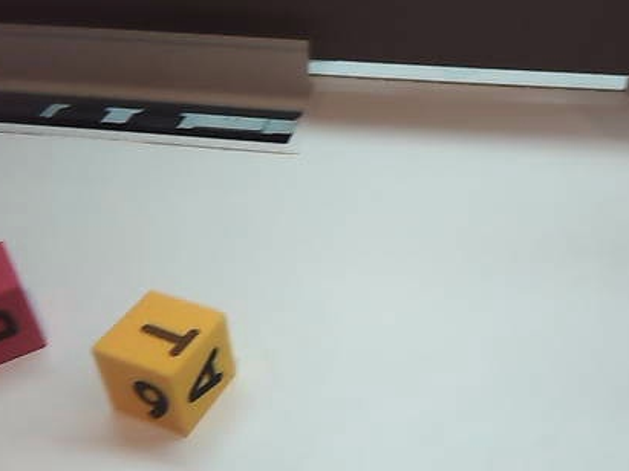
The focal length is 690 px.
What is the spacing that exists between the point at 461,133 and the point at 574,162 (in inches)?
4.13

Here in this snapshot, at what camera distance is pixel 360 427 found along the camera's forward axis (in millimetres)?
381

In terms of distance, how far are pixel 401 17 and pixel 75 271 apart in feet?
1.240

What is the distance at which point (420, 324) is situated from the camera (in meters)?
0.441

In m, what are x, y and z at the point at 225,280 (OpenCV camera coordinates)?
(-0.061, 0.031, 0.488)

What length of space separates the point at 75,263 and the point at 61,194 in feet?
0.309

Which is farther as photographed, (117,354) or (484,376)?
(484,376)

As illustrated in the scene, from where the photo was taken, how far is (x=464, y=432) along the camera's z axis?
0.374 meters

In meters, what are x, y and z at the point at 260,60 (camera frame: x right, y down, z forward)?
(-0.050, -0.168, 0.687)

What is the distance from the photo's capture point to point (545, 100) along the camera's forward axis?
67.4 centimetres

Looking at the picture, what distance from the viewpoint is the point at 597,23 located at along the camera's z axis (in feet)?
2.063

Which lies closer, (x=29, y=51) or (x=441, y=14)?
(x=441, y=14)

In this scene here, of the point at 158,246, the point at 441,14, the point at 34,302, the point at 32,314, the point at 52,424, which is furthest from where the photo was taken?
the point at 441,14

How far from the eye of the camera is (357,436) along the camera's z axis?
37.7cm

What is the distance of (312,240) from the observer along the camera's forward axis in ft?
1.702

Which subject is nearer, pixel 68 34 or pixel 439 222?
pixel 439 222

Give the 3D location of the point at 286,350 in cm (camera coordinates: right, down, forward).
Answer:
(-1.7, 7.2, 43.1)

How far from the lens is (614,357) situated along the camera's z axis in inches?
16.10

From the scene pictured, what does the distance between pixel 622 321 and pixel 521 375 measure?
0.085m

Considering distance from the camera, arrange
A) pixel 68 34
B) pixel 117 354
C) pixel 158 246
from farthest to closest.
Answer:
pixel 68 34 > pixel 158 246 > pixel 117 354

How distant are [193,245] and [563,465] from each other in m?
0.300

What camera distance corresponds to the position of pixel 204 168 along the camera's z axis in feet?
1.987

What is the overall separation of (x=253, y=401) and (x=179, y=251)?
0.156m
